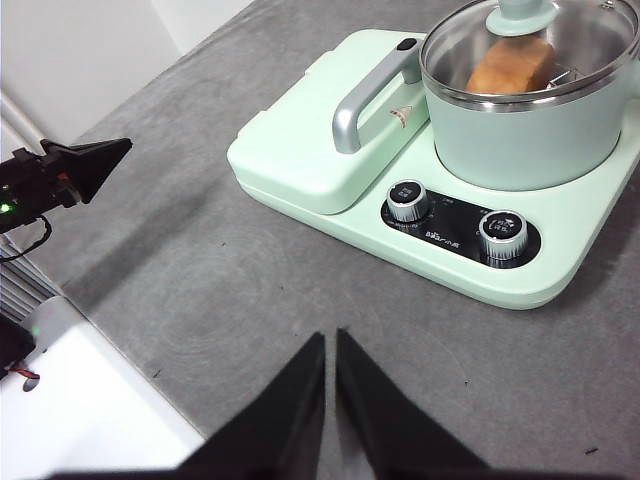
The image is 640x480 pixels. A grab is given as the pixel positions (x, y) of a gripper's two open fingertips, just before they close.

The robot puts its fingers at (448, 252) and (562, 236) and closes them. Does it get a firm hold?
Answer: Yes

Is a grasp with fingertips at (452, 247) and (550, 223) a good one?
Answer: Yes

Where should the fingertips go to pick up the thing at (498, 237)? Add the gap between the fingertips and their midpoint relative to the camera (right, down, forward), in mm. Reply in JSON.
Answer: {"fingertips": [[464, 240], [544, 238]], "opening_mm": 56, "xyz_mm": [132, 0, 342]}

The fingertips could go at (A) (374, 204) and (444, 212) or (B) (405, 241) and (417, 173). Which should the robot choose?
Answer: A

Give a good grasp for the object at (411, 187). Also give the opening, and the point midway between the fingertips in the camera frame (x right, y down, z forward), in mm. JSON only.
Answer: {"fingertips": [[375, 200], [443, 213]], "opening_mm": 64, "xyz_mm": [70, -28, 391]}

